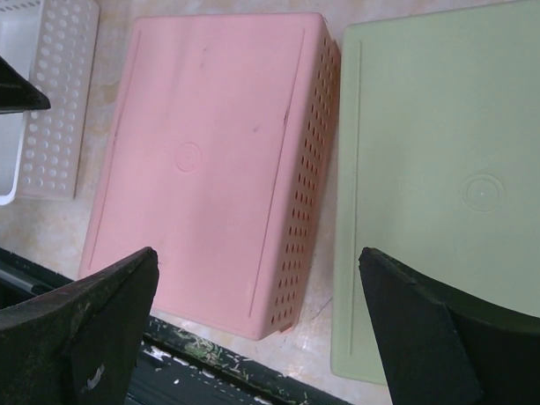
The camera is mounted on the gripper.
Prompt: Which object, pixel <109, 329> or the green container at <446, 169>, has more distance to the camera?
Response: the green container at <446, 169>

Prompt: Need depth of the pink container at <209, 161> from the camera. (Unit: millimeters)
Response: 290 millimetres

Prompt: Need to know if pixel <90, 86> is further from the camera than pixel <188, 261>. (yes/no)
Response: yes

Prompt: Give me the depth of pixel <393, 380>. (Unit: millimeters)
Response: 113 millimetres

